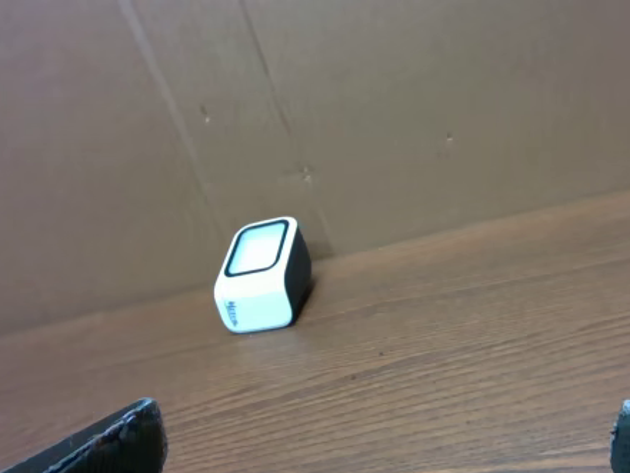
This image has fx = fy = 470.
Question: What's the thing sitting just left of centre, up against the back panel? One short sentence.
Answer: It's a small white and dark block-shaped object with a dark-outlined pale square on its top face.

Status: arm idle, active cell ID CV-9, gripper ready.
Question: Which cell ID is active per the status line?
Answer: Cell ID CV-9

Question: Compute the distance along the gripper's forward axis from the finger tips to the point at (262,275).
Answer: ~38cm

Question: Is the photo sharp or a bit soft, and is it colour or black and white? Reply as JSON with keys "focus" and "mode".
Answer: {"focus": "a bit soft", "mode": "colour"}

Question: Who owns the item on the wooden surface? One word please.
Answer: Unknown

